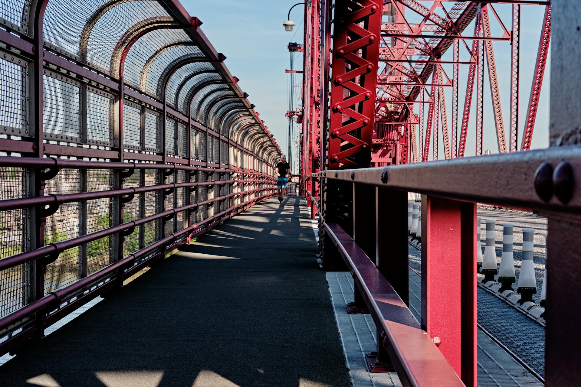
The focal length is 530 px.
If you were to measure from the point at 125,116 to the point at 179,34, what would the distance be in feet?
4.35

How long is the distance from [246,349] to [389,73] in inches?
714

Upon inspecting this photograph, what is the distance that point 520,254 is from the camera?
26.7ft

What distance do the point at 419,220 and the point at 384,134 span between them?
2744 cm

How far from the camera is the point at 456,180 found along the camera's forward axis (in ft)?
2.83

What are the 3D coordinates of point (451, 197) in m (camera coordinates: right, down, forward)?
(0.27, 0.01, 0.89)

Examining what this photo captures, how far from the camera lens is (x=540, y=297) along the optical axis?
16.3ft

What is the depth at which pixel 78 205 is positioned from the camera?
4.44 m

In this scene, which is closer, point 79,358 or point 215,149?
point 79,358

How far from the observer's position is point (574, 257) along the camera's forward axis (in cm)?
56

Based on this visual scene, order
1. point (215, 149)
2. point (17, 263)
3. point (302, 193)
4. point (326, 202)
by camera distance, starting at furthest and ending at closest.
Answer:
point (302, 193) > point (215, 149) > point (326, 202) > point (17, 263)

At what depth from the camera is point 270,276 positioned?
229 inches

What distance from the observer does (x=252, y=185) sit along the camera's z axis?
20.5m

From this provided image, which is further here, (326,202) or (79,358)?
(326,202)

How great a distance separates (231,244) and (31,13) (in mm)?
5646

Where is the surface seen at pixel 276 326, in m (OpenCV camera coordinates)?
(-0.10, 0.97, 3.89)

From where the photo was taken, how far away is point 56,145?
392 cm

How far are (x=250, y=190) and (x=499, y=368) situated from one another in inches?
666

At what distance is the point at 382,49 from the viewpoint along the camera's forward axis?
21.6m

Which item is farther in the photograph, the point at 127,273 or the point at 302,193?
the point at 302,193

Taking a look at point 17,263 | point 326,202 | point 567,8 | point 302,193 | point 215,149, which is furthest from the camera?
point 302,193

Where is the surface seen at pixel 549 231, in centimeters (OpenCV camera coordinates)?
(30, 4, 61)

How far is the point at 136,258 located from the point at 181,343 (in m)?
2.30
